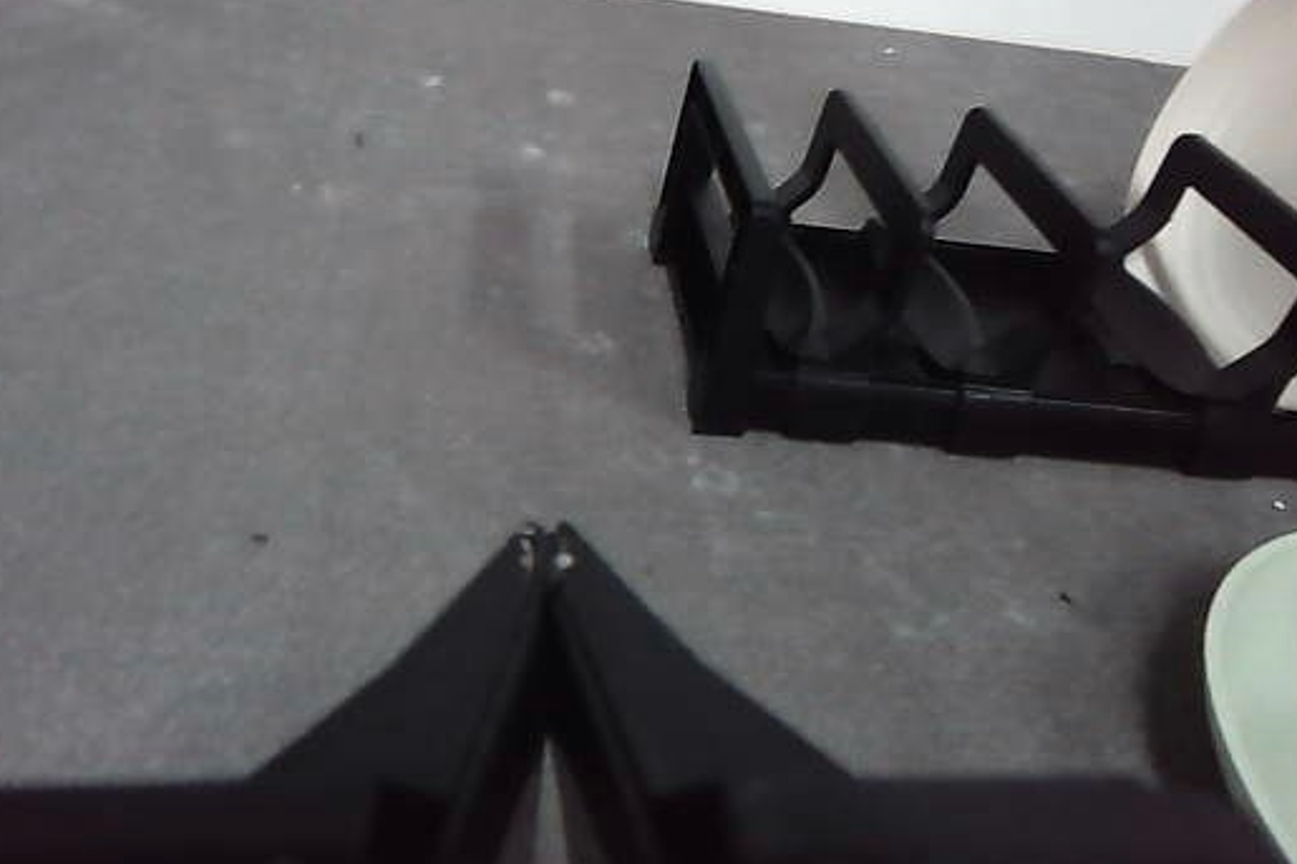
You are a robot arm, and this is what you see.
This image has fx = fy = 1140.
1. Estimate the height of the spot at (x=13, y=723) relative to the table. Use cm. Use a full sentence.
Relative to the table, the height of the spot at (x=13, y=723) is 0 centimeters.
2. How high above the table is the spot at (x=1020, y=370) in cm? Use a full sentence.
Measured up from the table, the spot at (x=1020, y=370) is at 3 centimeters.
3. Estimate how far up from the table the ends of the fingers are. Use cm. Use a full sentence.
To bring its tips level with the table, the hand must descend 12 centimeters.
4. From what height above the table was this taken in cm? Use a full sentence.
The lens's height over the table is 21 centimeters.
